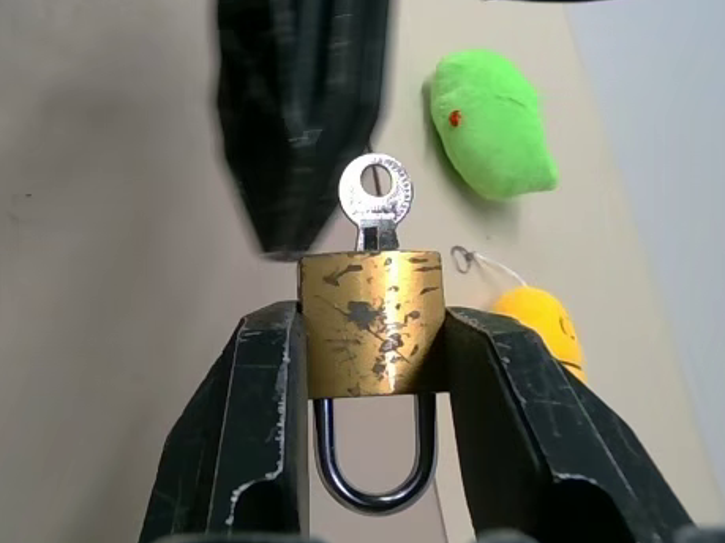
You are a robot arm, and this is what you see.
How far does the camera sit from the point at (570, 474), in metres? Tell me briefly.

Seen from the camera, the point at (570, 474) lies at a depth of 0.064 metres.

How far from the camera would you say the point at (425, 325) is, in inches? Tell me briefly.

The point at (425, 325) is at a depth of 4.1 inches.

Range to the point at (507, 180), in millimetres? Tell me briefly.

The distance between the lens and the point at (507, 180) is 341 millimetres.

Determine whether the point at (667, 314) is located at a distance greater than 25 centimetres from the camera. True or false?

True

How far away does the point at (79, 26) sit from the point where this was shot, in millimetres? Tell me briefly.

The distance between the lens and the point at (79, 26) is 204 millimetres.

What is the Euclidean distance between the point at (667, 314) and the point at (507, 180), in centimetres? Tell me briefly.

Going straight from the point at (667, 314) to the point at (507, 180) covers 28.7 centimetres.

